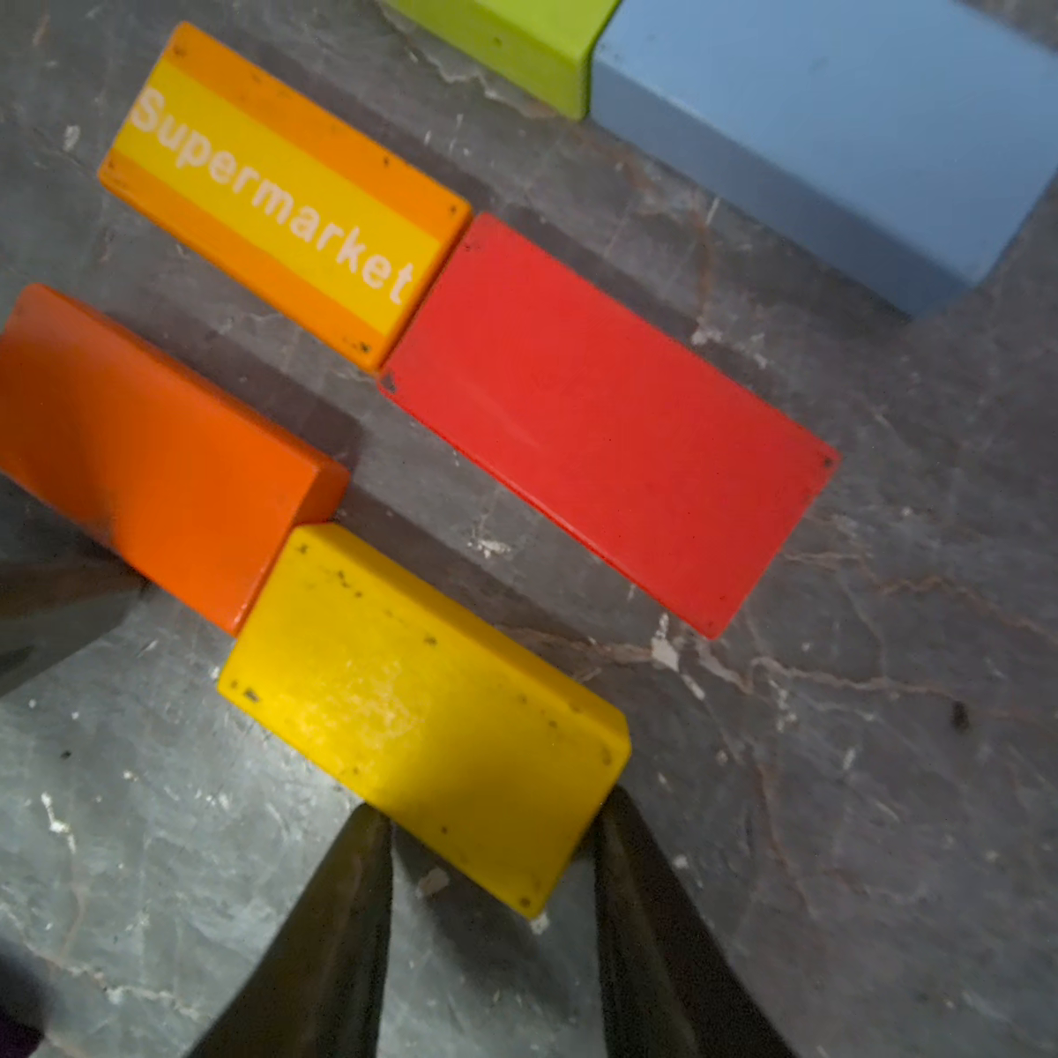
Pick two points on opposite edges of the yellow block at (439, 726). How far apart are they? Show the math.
Actual size ≈ 6.0 cm
Edge pixels: (254, 604), (589, 825)
Size in the image = √((589 - 254)² + (825 - 604)²) = 401 px
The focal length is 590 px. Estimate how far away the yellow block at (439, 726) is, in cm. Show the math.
Depth = focal length · actual size / size in the image = 590 · 6.0 / 401 = 8.8 cm
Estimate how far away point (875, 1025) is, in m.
0.090
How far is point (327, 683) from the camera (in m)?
0.092
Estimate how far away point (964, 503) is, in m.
0.089
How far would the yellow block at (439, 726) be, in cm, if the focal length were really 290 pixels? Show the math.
Depth = focal length · actual size / size in the image = 290 · 6.0 / 401 = 4.3 cm
